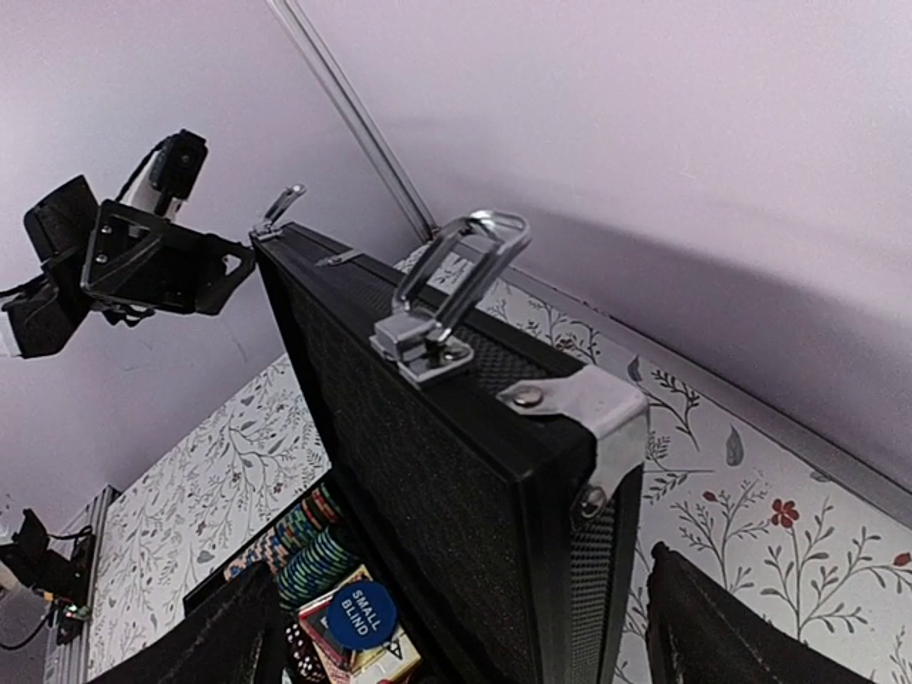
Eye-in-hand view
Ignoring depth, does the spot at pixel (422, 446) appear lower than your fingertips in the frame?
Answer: no
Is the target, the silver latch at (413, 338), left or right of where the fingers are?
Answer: left
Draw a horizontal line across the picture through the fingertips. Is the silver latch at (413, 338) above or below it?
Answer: above
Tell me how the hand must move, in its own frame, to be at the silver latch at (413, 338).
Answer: 1.0 centimeters left, then 4.5 centimeters up, then 2.9 centimeters forward
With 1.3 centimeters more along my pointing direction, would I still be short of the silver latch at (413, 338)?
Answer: yes
